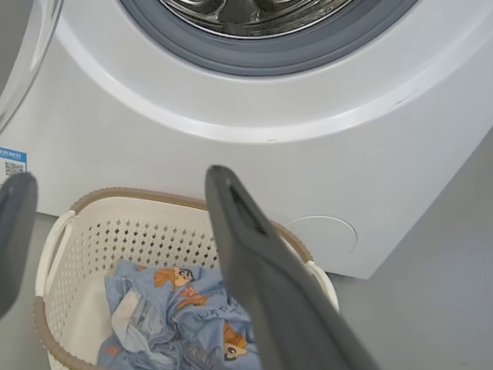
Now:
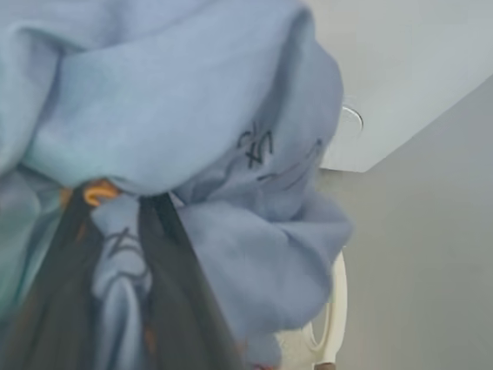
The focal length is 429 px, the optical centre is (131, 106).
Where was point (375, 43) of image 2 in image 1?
[354, 179]
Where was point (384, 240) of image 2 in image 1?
[393, 341]
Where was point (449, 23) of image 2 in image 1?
[396, 167]
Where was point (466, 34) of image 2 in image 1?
[409, 175]
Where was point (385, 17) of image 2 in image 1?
[357, 163]
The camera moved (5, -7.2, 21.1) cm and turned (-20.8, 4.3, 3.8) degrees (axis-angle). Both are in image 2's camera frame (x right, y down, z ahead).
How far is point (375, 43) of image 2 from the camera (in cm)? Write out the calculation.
Match in image 1: (354, 179)
Lens distortion: small
Corrected for the turn = (354, 179) rotated by (20.8, -4.3, -3.8) degrees = (316, 8)
Parallax in x = 316 − 375 = -59 px
Pixels from centre = 316 − 131 = 185 px
Depth = (focal length × move right − pixels from centre × move ahead) / parallax = (429 × 5 − 185 × 21.1) / (-59) = (2145 − 3903.5) / (-59) = -1758.5 / (-59) = 29.8 cm
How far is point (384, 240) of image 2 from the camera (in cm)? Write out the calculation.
Match in image 1: (393, 341)
Lens distortion: too large to triangulate
Depth ≈ 44.1 cm
